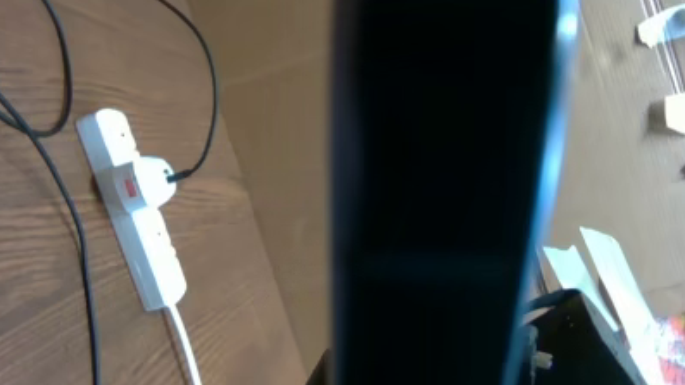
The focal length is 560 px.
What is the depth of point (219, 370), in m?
0.674
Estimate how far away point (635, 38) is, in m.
0.899
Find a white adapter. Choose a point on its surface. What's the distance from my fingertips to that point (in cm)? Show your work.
Where the fingertips would meet: pixel (359, 375), depth ≈ 9.5 cm
White adapter: pixel (131, 175), depth ≈ 52.9 cm
Ahead = object depth - fingertip depth = 52.9 - 9.5 = 43.4 cm
Right of the fingertips ≈ -21.9 cm
Down from the fingertips ≈ -3.6 cm
Distance = √(ahead² + right² + down²) = √(43.4² + (-21.9)² + (-3.6)²) = 48.7 cm
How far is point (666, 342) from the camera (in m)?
0.921
